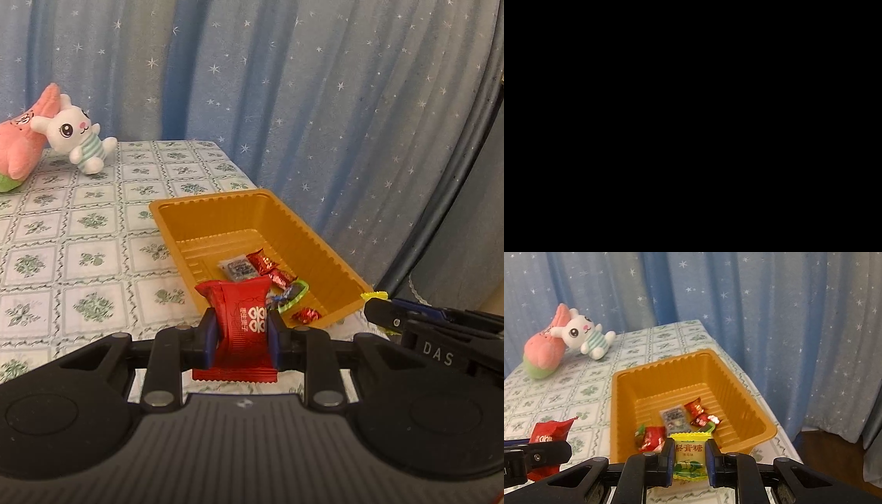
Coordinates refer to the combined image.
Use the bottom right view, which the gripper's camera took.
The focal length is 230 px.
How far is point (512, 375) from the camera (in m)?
0.693
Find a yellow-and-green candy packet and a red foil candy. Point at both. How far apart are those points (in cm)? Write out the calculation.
Yellow-and-green candy packet: at (690, 457), depth ~ 12.9 cm
Red foil candy: at (651, 436), depth ~ 33.3 cm
Difference in the image plane ~ 6.4 cm
Depth difference = 33.3 - 12.9 = 20.4 cm
Distance = sqrt(difference in the image plane**2 + depth difference**2) = sqrt(6.4**2 + 20.4**2) = 21.4 cm
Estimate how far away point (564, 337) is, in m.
0.585
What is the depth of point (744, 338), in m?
0.903
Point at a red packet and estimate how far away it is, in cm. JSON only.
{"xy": [550, 431], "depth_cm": 15.5}
